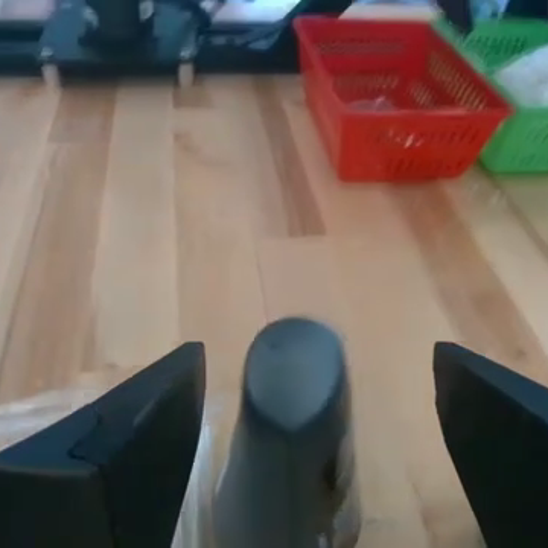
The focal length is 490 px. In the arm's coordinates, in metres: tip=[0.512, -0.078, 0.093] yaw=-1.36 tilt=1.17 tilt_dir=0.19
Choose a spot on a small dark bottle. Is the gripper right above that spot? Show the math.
Small dark bottle: at (294, 411)
Spot straight below the gripper: (327, 364)
Error right in the picture ~ -0.008 m
Error up in the picture ~ -0.018 m
Picture right, in the arm's axes = (cos(yaw), sin(yaw)) = (cos(-1.36), sin(-1.36)) = (0.209, -0.978)
Picture up, in the arm's axes = (-sin(yaw), cos(yaw)) = (0.978, 0.209)
Move = error right * picture right + error up * picture up = -0.008 * (0.209, -0.978) + (-0.018) * (0.978, 0.209) = (-0.019, 0.004) m
Target = tip + move = (0.512, -0.078) + (-0.019, 0.004) = (0.493, -0.074) m
Distance to move = sqrt((-0.019)**2 + 0.004**2) = 0.019 m
Lined up (within 0.02 m)? 0.019 < 0.02, so yes
